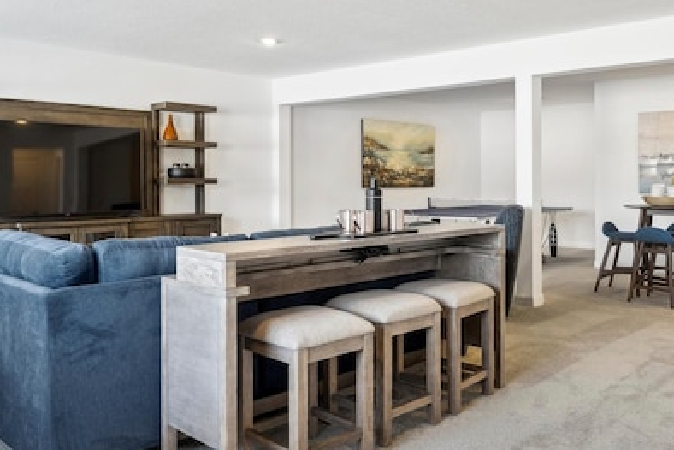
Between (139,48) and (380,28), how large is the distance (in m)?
2.39

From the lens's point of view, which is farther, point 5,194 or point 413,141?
point 413,141

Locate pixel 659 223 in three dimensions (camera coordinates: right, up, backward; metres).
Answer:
(3.63, 0.02, -7.00)

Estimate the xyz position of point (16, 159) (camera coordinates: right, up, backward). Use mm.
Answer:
(-2796, 579, -5712)

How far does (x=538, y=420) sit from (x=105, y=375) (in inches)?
74.4

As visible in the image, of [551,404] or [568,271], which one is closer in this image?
[551,404]

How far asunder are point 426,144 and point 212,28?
5374 mm

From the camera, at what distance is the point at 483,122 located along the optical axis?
10.9 metres

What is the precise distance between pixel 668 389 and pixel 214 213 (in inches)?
199

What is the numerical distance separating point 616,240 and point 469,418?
3593 millimetres

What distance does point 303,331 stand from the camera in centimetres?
239

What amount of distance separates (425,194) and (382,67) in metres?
3.75

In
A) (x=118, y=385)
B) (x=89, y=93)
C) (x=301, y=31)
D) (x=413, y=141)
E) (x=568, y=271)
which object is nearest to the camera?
(x=118, y=385)

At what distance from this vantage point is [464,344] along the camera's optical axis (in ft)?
12.6

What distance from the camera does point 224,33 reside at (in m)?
5.36

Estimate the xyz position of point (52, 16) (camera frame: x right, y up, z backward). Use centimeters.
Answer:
(-215, 159, -484)

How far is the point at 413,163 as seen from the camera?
9778mm

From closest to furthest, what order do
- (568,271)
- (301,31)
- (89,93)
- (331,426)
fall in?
(331,426) < (301,31) < (89,93) < (568,271)

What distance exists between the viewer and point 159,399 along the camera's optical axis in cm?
264

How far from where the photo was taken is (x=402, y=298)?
2.86 meters

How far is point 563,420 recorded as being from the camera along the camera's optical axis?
9.71ft

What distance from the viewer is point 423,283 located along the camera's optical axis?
10.7 ft
